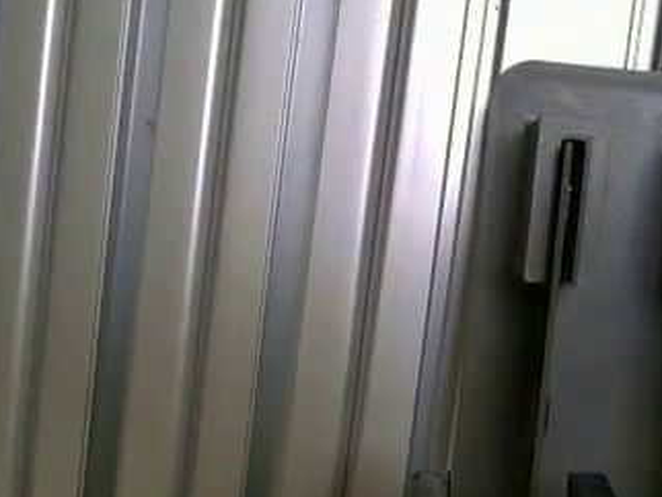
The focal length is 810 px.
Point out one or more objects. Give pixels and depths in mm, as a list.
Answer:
- ram (547,383): 181 mm

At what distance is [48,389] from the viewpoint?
20.9 centimetres

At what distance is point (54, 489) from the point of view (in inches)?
8.22

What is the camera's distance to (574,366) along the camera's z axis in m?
0.185

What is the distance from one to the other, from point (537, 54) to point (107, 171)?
108 millimetres

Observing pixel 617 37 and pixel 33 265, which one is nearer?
pixel 617 37

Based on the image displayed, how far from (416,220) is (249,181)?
0.041 meters

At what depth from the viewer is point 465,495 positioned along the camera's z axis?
19.2cm

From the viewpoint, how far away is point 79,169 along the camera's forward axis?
0.207 m

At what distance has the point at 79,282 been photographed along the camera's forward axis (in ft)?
0.679

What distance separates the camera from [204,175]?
20.3 cm

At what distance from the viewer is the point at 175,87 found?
7.97 inches

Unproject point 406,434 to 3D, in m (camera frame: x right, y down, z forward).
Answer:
(0.019, 0.046, 0.198)

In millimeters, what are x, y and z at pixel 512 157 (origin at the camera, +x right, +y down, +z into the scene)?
(43, -22, 187)

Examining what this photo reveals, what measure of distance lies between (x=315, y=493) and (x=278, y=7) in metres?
0.119

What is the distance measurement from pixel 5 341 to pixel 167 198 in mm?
54
